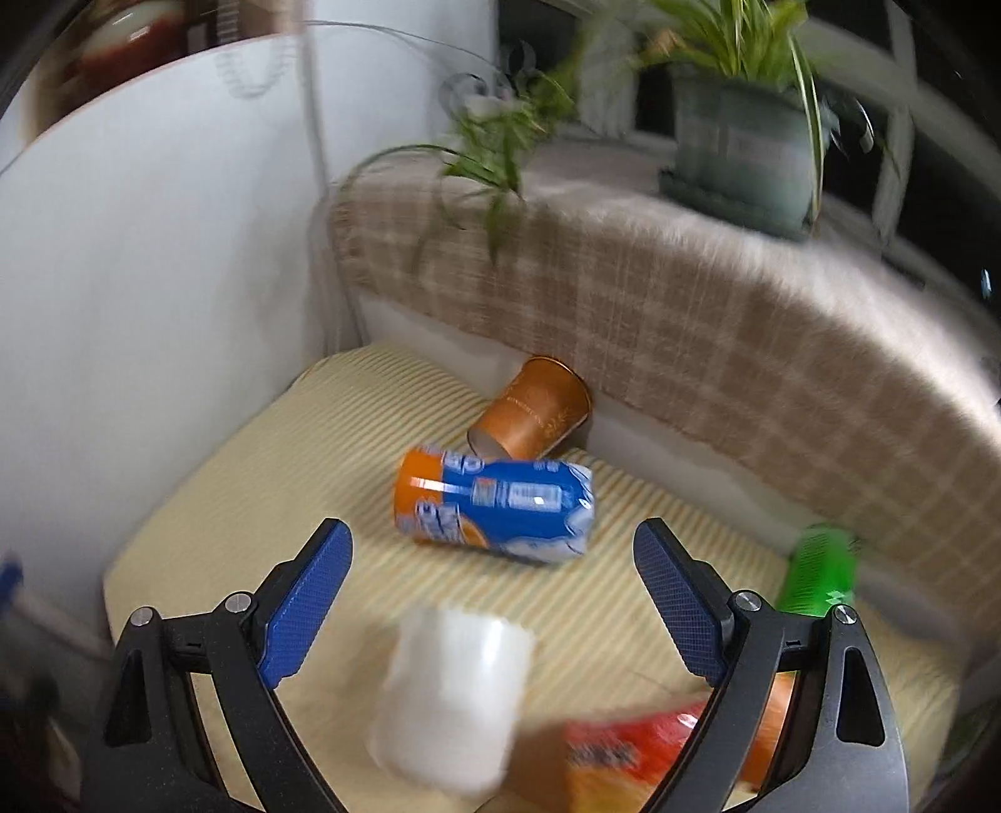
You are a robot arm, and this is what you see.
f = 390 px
Query: Let's figure out how wide the orange-and-blue can is.
A. 2.3 inches B. 3.4 inches C. 1.0 inches D. 1.5 inches
Result: A. 2.3 inches
Query: What's the z-distance of the orange-and-blue can from the camera?
A. 12.8 inches B. 8.8 inches C. 18.7 inches
Result: B. 8.8 inches
Query: Estimate the actual length of the orange-and-blue can.
A. 9.9 inches B. 2.4 inches C. 4.9 inches
Result: C. 4.9 inches
Query: How far is the orange-gold cup from where the picture was taken?
A. 11.6 inches B. 17.6 inches C. 7.6 inches D. 5.0 inches
Result: A. 11.6 inches
